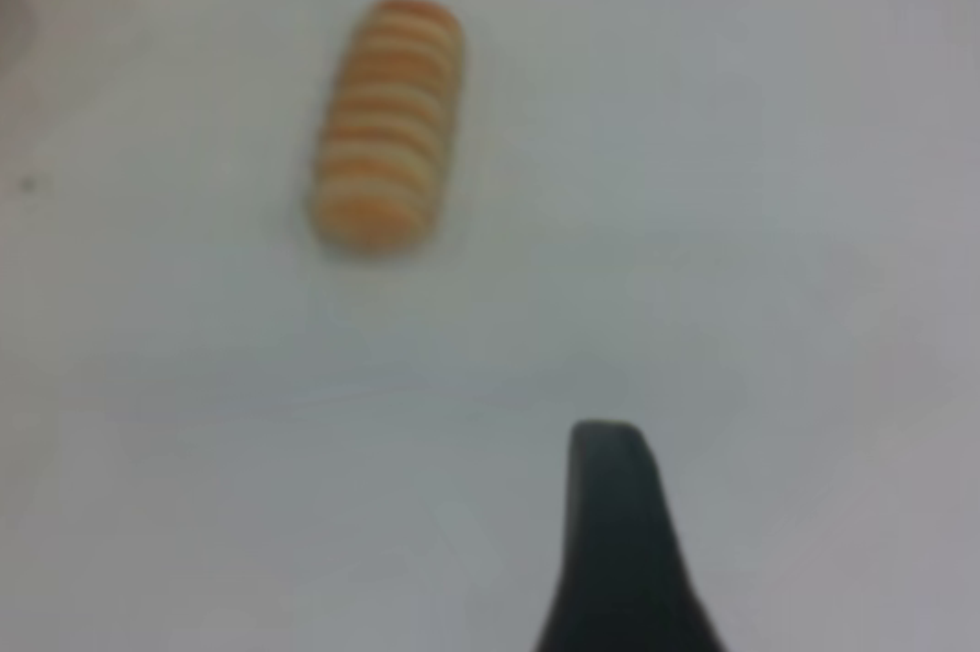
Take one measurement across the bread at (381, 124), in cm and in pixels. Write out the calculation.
True span ≈ 6.3 cm
Endpoints: (324, 111), (452, 142)
Span in pixels = √((452 - 324)² + (142 - 111)²) = 132 px
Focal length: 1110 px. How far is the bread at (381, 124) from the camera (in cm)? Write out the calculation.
Depth = focal length × true span / span in pixels = 1110 × 6.3 / 132 = 53.0 cm
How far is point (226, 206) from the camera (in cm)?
53.6
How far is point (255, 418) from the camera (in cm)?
47.8
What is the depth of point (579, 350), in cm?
49.6
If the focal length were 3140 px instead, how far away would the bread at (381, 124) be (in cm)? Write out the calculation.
Depth = focal length × true span / span in pixels = 3140 × 6.3 / 132 = 149.9 cm
